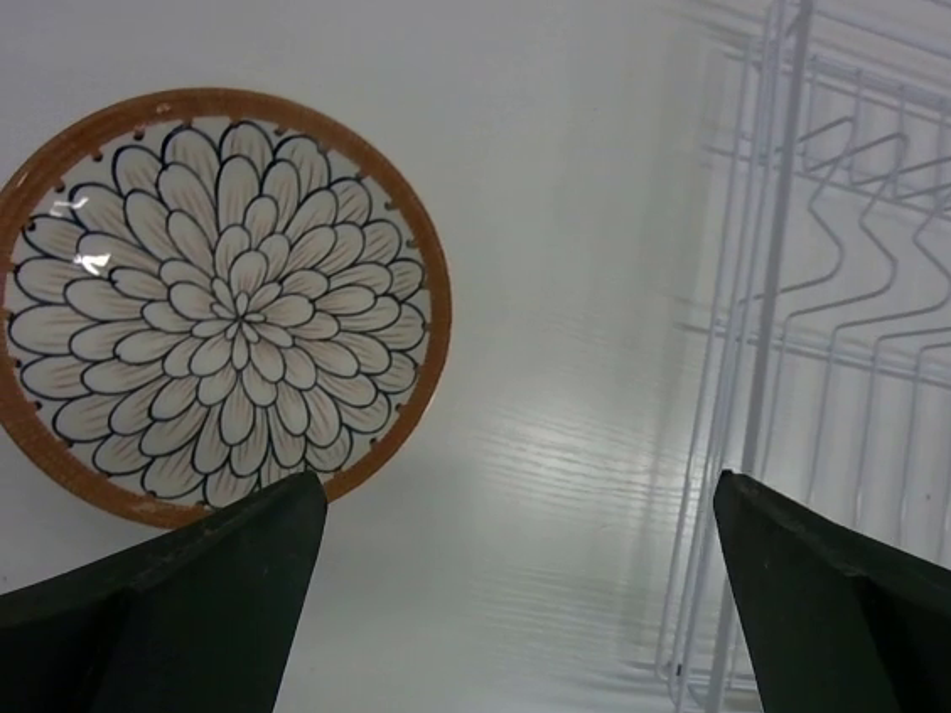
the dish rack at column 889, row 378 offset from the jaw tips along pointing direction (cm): 19.2
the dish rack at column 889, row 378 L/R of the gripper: right
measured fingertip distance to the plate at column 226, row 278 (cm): 24.2
